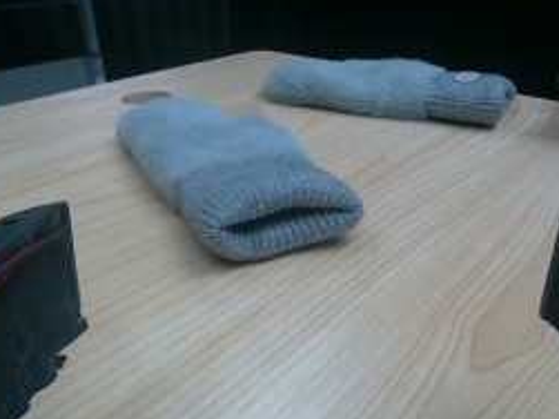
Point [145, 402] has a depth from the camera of 16.0 centimeters.
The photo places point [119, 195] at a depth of 29.5 centimeters.
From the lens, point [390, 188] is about 30.3 centimeters away.
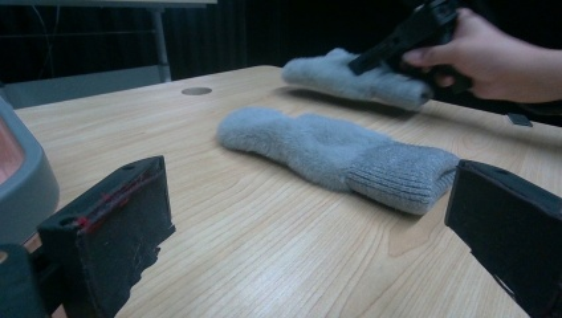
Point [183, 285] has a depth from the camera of 15.2 centimeters.
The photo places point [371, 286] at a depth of 15.4 centimeters.
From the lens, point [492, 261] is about 7.8 centimeters away.
